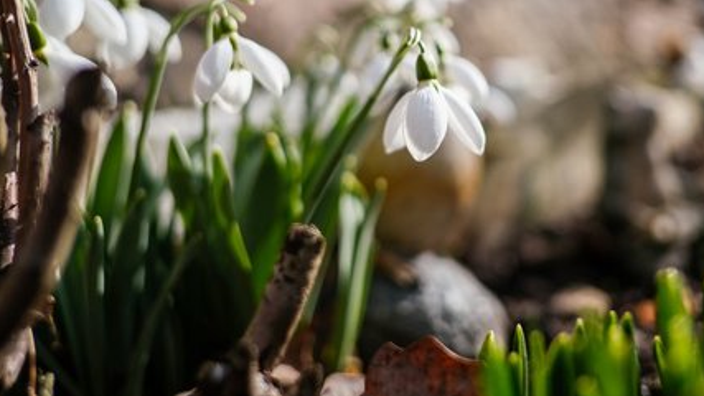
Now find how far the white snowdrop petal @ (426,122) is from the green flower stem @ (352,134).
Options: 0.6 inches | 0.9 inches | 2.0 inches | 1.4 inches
1.4 inches
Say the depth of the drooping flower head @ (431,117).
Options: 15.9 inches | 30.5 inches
15.9 inches
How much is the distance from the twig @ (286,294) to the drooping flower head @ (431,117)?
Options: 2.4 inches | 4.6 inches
2.4 inches
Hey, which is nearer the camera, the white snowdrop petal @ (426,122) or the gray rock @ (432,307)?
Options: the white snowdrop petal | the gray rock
the white snowdrop petal
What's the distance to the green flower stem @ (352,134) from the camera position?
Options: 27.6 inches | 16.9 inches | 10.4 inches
16.9 inches
